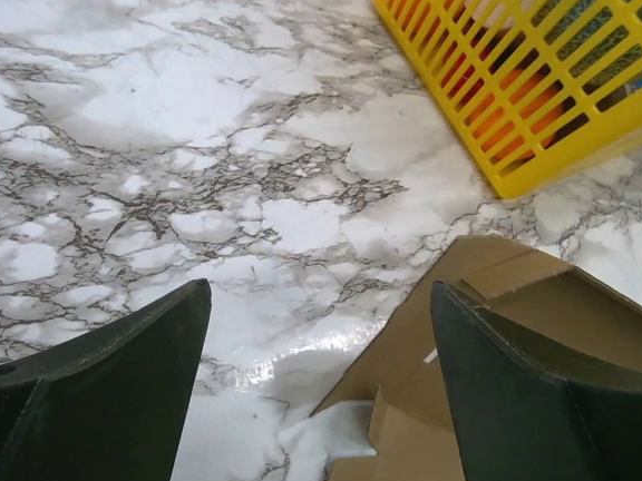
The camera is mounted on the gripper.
Nearer to camera: point (178, 235), or point (232, 447)?
point (232, 447)
From where the camera sits, does point (365, 340) lie nearer than point (465, 11)?
yes
Is point (431, 409) farther from the camera than point (270, 154), or is it the other way around?
point (270, 154)
How far is point (270, 154) from point (178, 235)? Spell it out.
ninety-two millimetres
Give me the range from the camera to point (220, 60). Spell it out.
three hundred thirty-five millimetres
